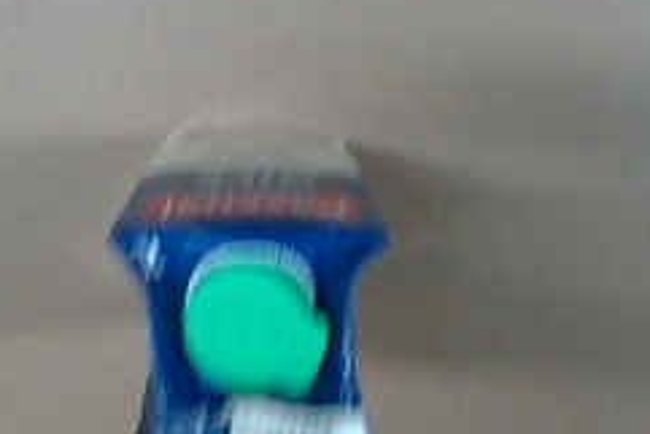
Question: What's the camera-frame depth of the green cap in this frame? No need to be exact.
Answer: I'd say 25 centimetres.

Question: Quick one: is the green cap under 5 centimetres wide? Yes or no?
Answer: Yes.

